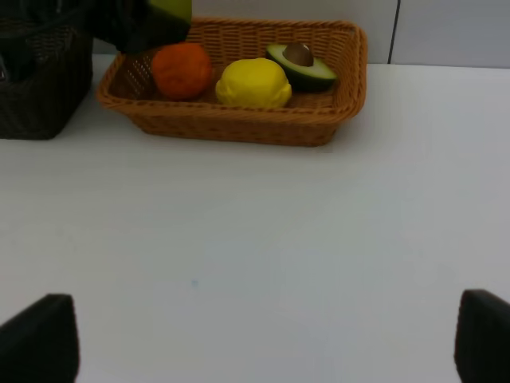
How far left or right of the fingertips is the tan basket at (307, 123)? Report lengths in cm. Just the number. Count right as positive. 5.1
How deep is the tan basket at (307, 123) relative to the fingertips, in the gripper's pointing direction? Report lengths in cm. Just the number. 38.1
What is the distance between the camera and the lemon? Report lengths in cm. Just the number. 53.0
